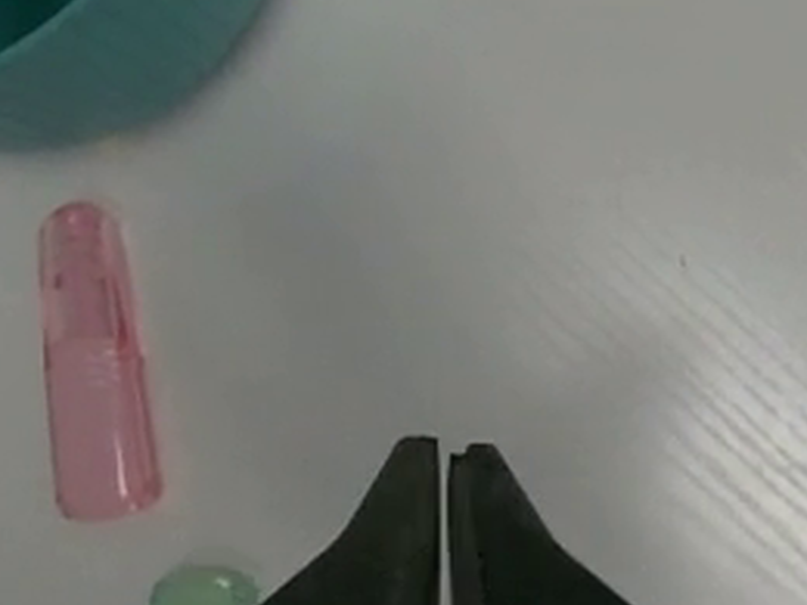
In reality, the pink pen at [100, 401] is 1.0 inches wide.
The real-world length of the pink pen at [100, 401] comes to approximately 3.3 inches.
